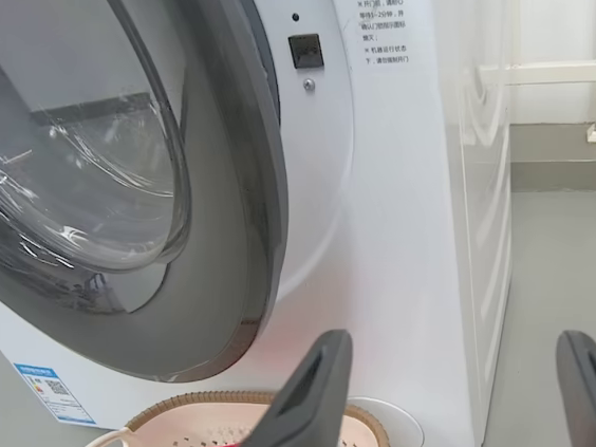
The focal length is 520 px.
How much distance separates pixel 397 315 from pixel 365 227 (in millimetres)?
94

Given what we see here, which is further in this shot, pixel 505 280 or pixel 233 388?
pixel 505 280

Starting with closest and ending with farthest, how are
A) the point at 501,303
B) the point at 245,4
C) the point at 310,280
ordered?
the point at 245,4
the point at 310,280
the point at 501,303

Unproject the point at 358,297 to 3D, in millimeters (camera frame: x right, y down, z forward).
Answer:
(53, 68, 478)

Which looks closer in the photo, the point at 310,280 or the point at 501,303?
the point at 310,280

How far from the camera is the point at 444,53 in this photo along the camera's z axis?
0.370 meters

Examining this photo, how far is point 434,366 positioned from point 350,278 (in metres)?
0.124

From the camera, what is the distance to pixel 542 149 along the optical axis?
1.217 meters

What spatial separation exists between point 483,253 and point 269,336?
24.6 centimetres

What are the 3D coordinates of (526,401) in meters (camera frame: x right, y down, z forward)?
(0.307, 0.243, 0.644)

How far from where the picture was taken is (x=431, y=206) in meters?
0.404

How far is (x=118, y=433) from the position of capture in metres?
0.590

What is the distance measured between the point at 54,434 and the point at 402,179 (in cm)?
72.5

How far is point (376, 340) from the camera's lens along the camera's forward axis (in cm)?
49.7

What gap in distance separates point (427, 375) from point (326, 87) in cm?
28.3

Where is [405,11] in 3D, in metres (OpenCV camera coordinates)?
(0.069, -0.136, 0.349)

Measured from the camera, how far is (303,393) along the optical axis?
0.304 feet

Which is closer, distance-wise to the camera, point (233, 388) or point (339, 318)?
point (339, 318)

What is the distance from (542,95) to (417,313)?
1.087 meters

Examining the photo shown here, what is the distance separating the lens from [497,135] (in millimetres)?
636

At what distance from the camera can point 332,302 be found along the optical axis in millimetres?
494

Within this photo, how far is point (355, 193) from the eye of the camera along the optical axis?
42.8 centimetres

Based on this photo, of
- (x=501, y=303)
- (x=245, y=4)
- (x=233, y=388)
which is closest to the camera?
(x=245, y=4)
